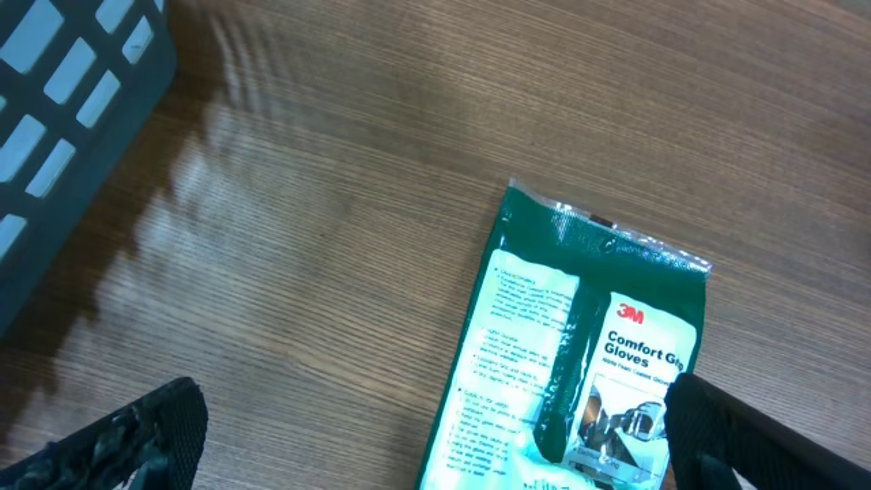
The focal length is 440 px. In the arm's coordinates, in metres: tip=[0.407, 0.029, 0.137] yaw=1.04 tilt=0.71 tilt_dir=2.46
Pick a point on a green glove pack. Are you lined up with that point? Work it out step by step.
Green glove pack: pixel (581, 335)
Where the gripper would land if it went straight down: (398, 373)
Gap right in the image ≈ 0.098 m
Gap up in the image ≈ 0.020 m
Image right, in the arm's axes = (cos(yaw), sin(yaw)) = (cos(1.04), sin(1.04)) = (0.506, 0.862)
Image up, in the arm's axes = (-sin(yaw), cos(yaw)) = (-0.862, 0.506)
Move = gap right × image right + gap up × image up = 0.098 × (0.506, 0.862) + 0.020 × (-0.862, 0.506) = (0.032, 0.095) m
Target = tip + move = (0.407, 0.029) + (0.032, 0.095) = (0.439, 0.124) m
Length of the move = √(0.032² + 0.095²) = 0.100 m
Lined up (within 0.02 m)? 0.100 ≥ 0.02, so no
